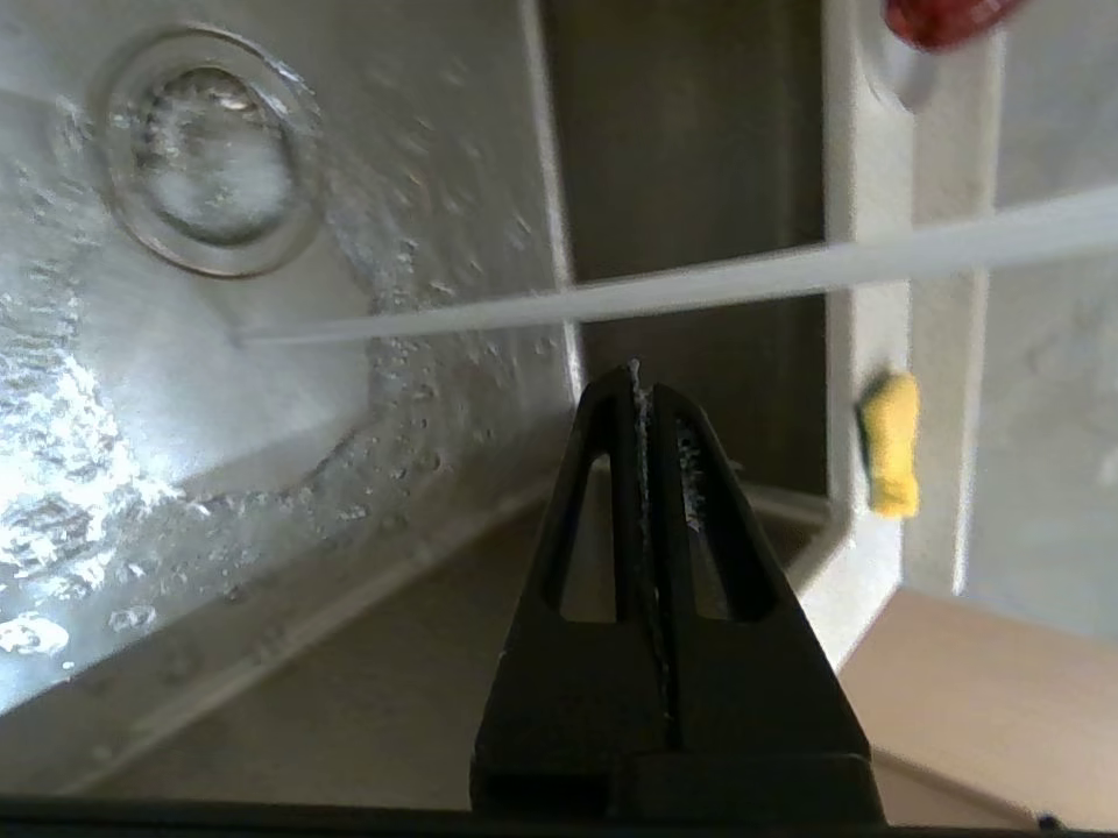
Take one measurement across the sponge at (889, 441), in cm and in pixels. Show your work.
Physical span ≈ 9.8 cm
Edges: (889, 376), (889, 517)
Span in the image = 517 - 376 = 141 px
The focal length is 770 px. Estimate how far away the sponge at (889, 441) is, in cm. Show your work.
Depth = focal length * physical span / span in the image = 770 * 9.8 / 141 = 53.5 cm
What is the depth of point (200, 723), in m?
0.409
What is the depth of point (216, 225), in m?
0.413
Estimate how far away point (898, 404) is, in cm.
50.7
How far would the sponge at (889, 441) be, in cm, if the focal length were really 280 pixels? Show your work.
Depth = focal length * physical span / span in the image = 280 * 9.8 / 141 = 19.5 cm
